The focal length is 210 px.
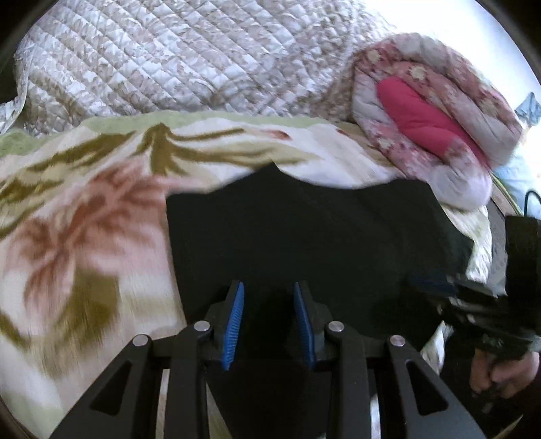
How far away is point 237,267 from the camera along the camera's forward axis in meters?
0.141

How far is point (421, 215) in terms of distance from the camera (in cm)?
22.7

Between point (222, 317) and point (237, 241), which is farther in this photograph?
point (237, 241)

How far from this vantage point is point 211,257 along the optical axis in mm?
142

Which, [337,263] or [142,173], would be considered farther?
[142,173]

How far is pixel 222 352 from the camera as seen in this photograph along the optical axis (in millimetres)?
67

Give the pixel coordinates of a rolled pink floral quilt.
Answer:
(432, 128)

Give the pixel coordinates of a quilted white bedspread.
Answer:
[186,60]

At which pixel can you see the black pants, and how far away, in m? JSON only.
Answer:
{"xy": [304, 236], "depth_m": 0.170}

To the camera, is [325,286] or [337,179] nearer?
[325,286]

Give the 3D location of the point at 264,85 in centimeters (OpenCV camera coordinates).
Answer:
(-0.5, -32.4, 37.9)

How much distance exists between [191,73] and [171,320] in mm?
421

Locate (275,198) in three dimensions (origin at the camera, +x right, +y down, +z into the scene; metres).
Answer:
(0.007, -0.030, 0.190)

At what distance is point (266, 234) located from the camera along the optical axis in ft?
0.535

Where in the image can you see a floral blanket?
(85, 220)

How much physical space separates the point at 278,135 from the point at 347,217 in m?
0.212

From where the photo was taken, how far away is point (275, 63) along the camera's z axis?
0.337 m

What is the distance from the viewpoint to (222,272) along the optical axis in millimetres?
137

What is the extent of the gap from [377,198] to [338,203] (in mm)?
69

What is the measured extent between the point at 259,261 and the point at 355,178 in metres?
0.236

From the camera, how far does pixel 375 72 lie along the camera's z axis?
1.209 ft
